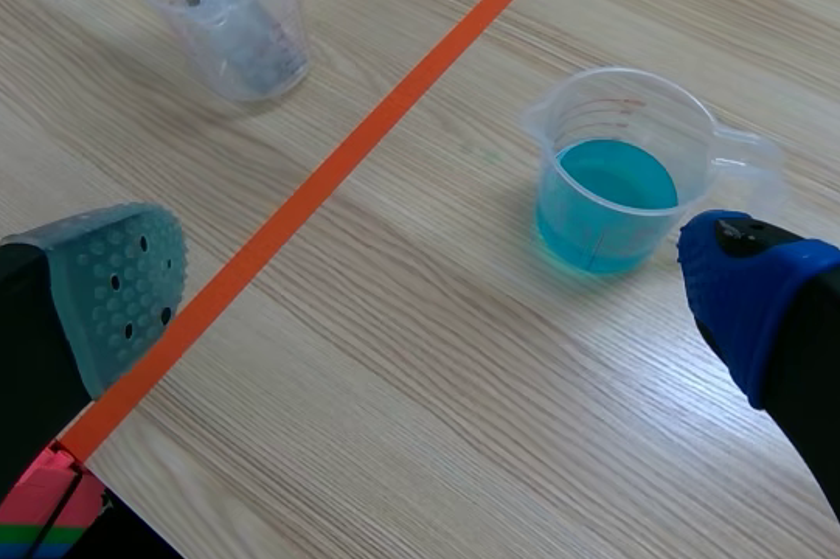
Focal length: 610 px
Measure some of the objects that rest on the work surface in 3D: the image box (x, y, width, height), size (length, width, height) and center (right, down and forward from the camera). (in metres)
- clear plastic measuring cup: [522, 68, 262, 205]; [0.165, 0.088, 0.087]; [0.140, -0.054, 0.321] m

